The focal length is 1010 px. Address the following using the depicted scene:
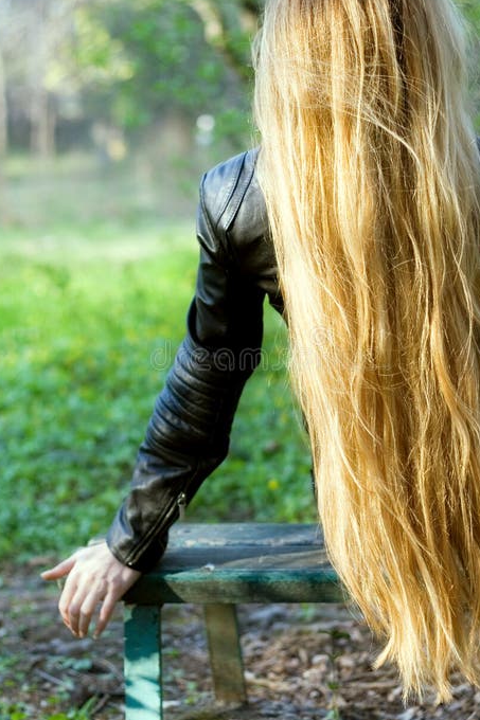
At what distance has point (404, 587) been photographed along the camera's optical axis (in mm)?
1897

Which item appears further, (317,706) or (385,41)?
(317,706)

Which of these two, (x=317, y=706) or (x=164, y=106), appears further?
(x=164, y=106)

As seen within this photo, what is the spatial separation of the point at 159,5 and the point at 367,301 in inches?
245

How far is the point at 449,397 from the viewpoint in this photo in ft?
5.83

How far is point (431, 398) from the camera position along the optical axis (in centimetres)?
181

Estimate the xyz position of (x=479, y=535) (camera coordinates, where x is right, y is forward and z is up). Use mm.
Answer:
(449, 1891, -329)

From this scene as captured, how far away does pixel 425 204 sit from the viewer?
5.64ft

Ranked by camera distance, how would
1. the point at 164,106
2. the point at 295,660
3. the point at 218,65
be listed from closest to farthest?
the point at 295,660, the point at 218,65, the point at 164,106

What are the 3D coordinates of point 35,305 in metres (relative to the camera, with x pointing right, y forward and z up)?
(-1.84, 9.19, 0.49)

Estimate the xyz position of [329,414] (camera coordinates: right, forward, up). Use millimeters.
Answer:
(161, 1826, -99)

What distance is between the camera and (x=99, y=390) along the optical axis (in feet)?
21.5

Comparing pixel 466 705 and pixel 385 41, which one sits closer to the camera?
pixel 385 41

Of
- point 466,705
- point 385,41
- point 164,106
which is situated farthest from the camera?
point 164,106

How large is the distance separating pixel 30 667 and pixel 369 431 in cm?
181

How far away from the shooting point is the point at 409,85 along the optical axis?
1742 millimetres

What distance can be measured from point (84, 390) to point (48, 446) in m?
0.92

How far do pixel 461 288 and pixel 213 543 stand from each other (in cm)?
98

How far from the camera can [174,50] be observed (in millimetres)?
7254

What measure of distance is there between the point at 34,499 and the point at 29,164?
20.3m

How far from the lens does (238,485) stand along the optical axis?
487 centimetres

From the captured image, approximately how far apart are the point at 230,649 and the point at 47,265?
792 centimetres

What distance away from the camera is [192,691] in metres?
2.94
